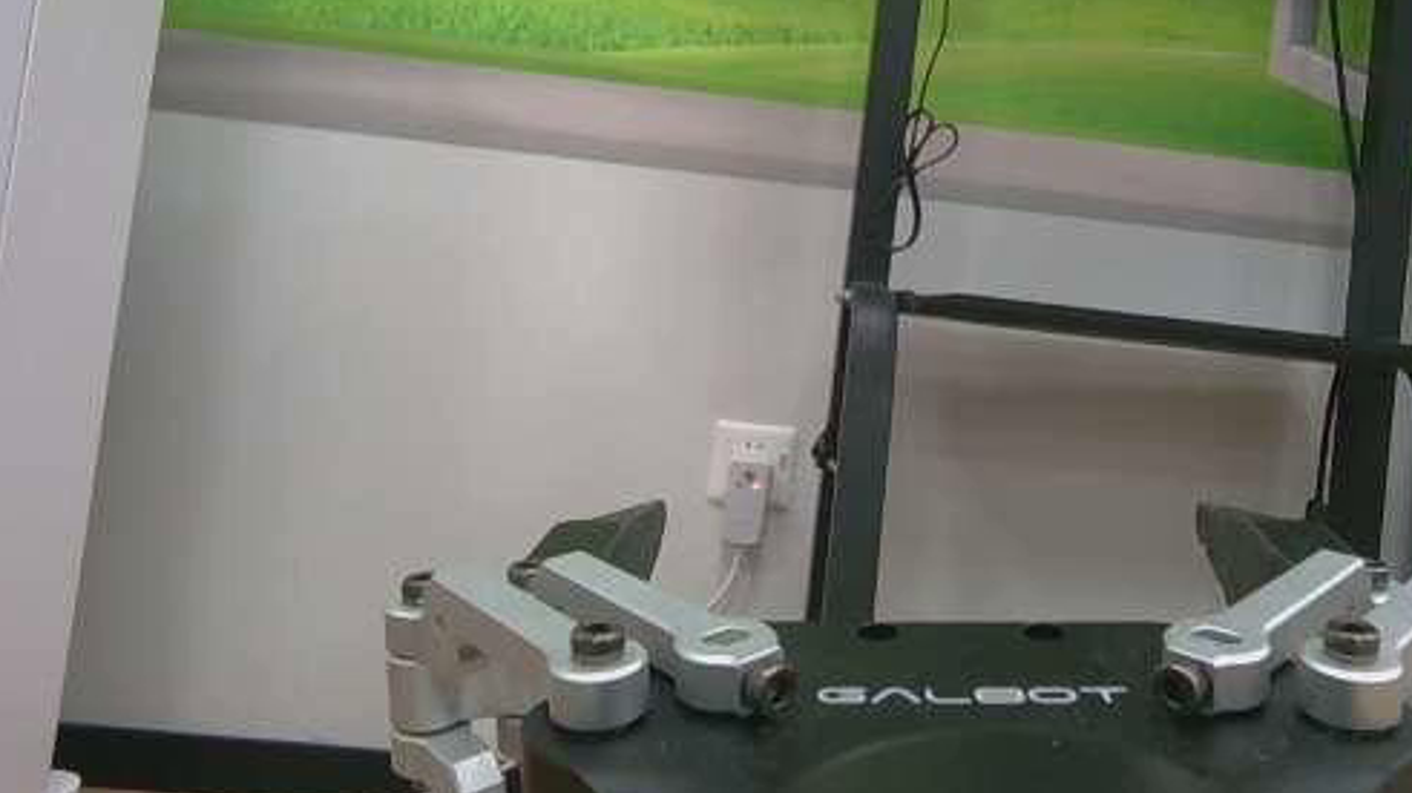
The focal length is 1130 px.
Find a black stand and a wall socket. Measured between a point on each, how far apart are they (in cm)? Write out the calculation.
Black stand: at (855, 443), depth ≈ 92.1 cm
Wall socket: at (740, 443), depth ≈ 118.0 cm
Gap across the image ≈ 13.2 cm
Depth gap = 118.0 − 92.1 = 25.9 cm
Total distance = √(gap across the image² + depth gap²) = √(13.2² + 25.9²) = 29.1 cm
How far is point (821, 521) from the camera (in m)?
1.051
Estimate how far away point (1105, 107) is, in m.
1.222
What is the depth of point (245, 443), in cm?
115.2
